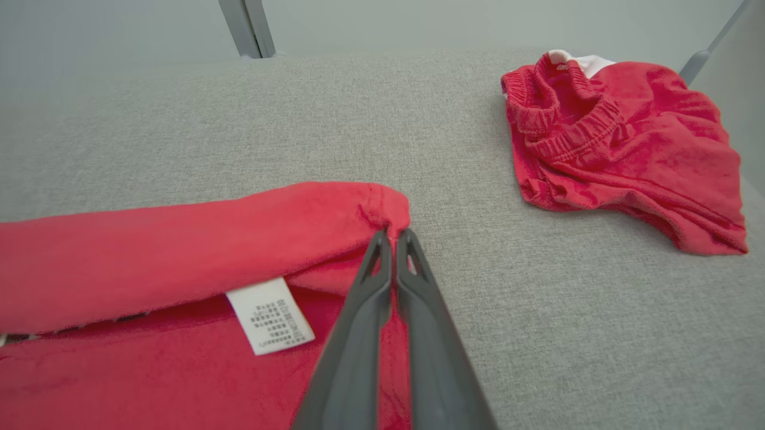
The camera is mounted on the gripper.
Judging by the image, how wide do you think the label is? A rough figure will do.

23mm

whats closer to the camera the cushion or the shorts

The shorts

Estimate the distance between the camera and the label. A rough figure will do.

114mm

